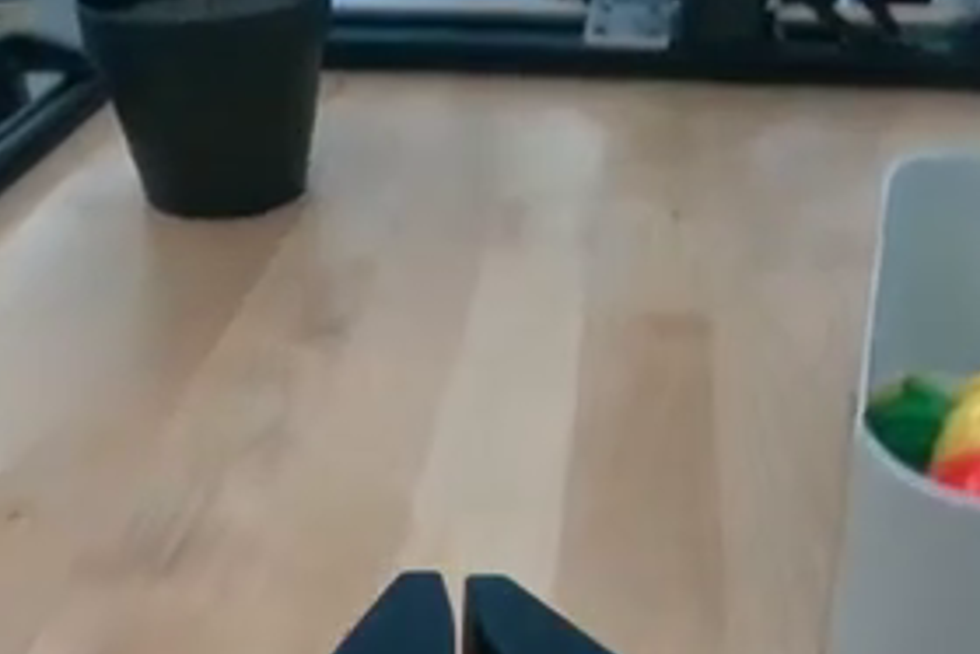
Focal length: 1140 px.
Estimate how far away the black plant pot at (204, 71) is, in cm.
51.0
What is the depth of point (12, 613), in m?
0.326
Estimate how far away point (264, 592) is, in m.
0.329
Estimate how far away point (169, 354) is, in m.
0.444
